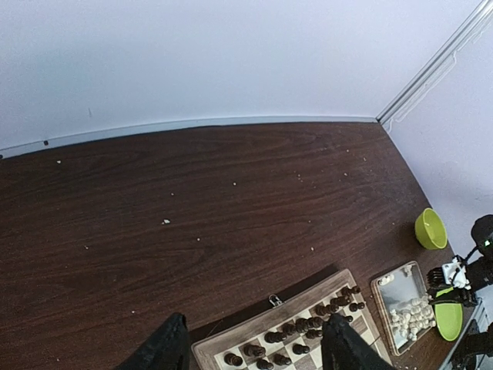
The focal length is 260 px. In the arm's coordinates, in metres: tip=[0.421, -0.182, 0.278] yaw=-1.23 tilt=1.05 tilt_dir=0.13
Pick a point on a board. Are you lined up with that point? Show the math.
Board: pixel (211, 350)
Going straight down, the gripper lands at: (185, 337)
Error right in the picture ≈ 0.032 m
Error up in the picture ≈ -0.015 m
Picture right, in the arm's axes = (cos(yaw), sin(yaw)) = (cos(-1.23), sin(-1.23)) = (0.334, -0.942)
Picture up, in the arm's axes = (-sin(yaw), cos(yaw)) = (0.942, 0.334)
Move = error right * picture right + error up * picture up = 0.032 * (0.334, -0.942) + (-0.015) * (0.942, 0.334) = (-0.003, -0.035) m
Goal = tip + move = (0.421, -0.182) + (-0.003, -0.035) = (0.418, -0.217) m
Distance to move = sqrt((-0.003)^2 + (-0.035)^2) = 0.035 m
Lined up (within 0.02 m)? 0.035 >= 0.02, so no
